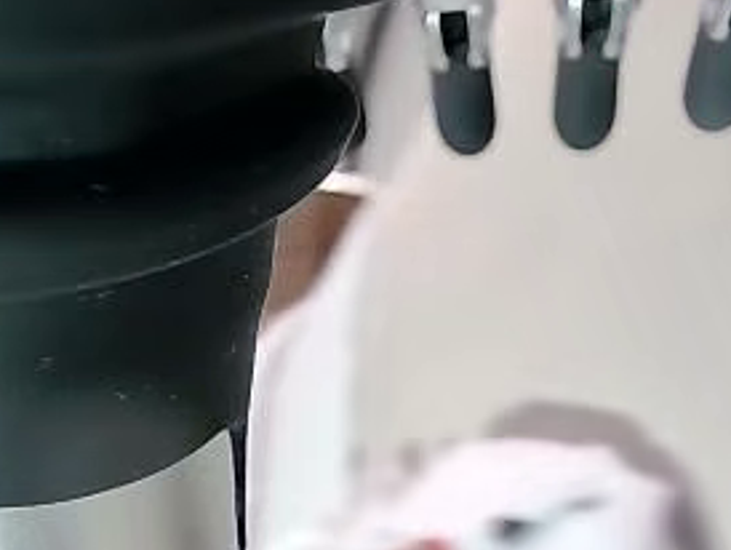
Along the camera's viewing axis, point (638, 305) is 0.362 metres out.
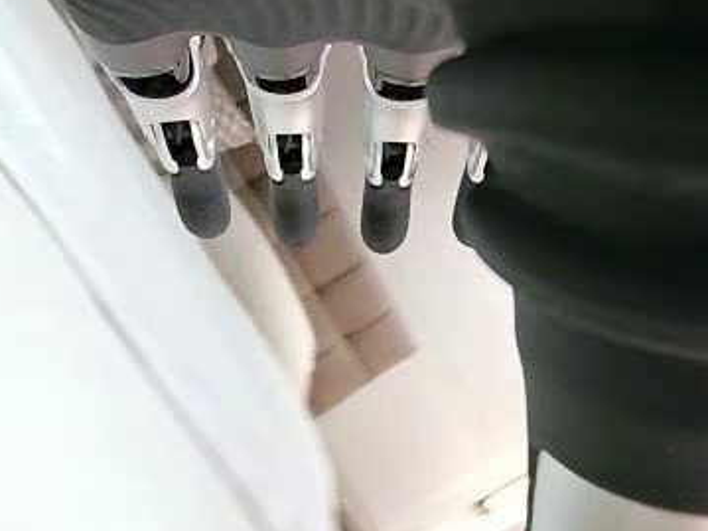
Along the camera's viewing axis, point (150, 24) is 0.090 metres out.
